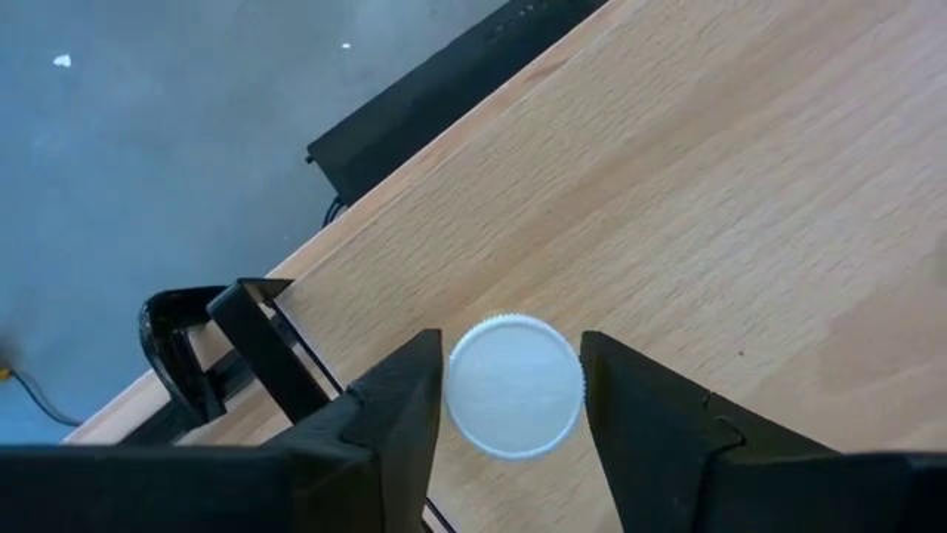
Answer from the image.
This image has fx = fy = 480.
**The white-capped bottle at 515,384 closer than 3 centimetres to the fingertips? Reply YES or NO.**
YES.

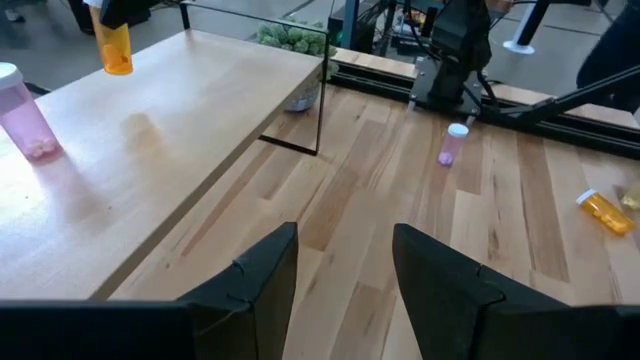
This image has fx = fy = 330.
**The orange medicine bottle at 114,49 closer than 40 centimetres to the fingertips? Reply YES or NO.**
YES.

